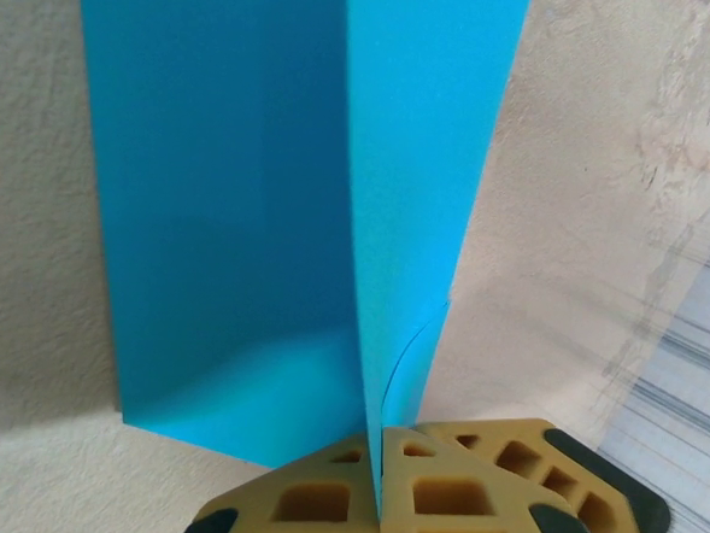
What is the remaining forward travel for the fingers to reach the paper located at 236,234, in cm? 0.6 cm.
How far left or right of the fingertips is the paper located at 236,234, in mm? Left: 24 mm.
